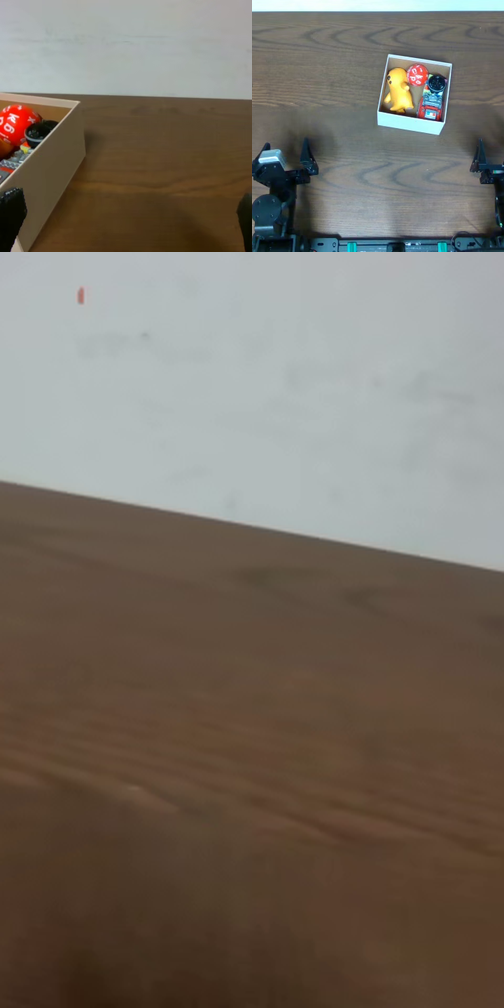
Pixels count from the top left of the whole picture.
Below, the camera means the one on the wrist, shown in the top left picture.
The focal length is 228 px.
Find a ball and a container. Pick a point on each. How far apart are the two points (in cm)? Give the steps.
Ball: at (16, 122), depth ≈ 31.7 cm
Container: at (59, 164), depth ≈ 29.6 cm
Difference in the image plane ≈ 8.6 cm
Depth difference = 31.7 − 29.6 = 2.1 cm
Distance = √(difference in the image plane² + depth difference²) = √(8.6² + 2.1²) = 8.9 cm
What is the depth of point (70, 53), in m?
0.575
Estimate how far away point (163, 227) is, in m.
0.276
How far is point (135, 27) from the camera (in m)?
0.538
